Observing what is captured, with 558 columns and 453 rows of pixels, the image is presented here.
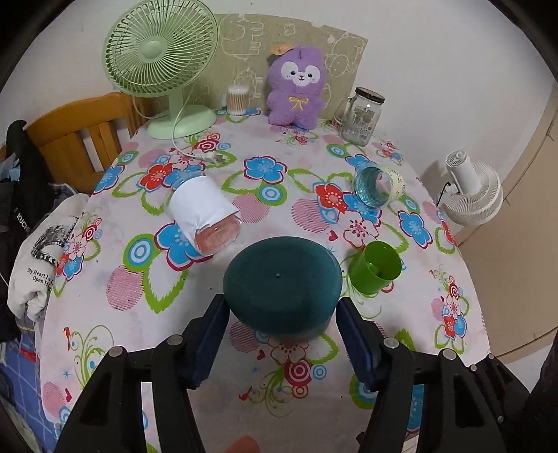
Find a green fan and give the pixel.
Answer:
(164, 59)

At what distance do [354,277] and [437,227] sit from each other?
261mm

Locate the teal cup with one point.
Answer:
[281,284]

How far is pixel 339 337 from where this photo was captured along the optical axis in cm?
21.2

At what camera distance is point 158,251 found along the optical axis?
0.773 feet

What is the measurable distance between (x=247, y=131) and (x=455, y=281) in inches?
20.36

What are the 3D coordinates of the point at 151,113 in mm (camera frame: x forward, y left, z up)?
(441, 365, 368)

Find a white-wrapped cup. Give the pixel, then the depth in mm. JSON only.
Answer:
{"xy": [204, 216], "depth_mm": 202}

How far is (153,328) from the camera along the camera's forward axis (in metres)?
0.185

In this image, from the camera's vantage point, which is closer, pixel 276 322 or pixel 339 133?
pixel 276 322

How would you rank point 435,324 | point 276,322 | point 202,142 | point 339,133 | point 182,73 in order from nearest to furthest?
point 276,322
point 435,324
point 182,73
point 202,142
point 339,133

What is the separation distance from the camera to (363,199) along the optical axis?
1.120 feet

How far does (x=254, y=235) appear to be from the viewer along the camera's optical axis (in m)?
0.270

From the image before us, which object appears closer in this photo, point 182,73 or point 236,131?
point 182,73

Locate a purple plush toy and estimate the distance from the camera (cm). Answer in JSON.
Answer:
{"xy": [296, 91], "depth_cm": 39.1}

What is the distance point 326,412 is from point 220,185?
0.329 meters

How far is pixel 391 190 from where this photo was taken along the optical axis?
290 mm

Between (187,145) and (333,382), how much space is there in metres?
0.457

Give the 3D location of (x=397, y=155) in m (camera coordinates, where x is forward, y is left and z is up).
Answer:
(0.494, -0.321, 0.243)

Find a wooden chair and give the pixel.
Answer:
[80, 136]

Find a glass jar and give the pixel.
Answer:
(361, 117)

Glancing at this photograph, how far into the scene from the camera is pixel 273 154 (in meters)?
0.382

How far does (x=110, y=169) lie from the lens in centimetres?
30.7
